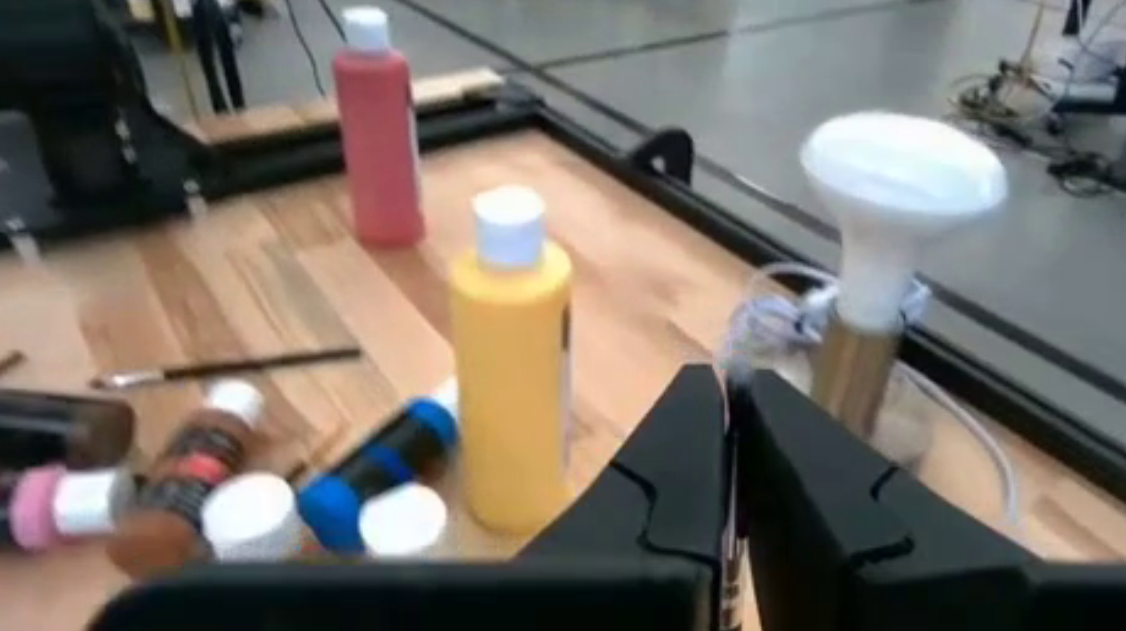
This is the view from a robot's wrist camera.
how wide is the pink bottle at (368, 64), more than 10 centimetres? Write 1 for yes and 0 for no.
0
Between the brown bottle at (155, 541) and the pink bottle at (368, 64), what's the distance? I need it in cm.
~30.6 centimetres
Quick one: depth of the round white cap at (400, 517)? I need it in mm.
~256 millimetres
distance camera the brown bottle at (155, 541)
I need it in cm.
~32.7 centimetres
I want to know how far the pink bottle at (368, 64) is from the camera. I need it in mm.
~510 millimetres
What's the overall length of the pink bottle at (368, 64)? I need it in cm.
~16.4 centimetres
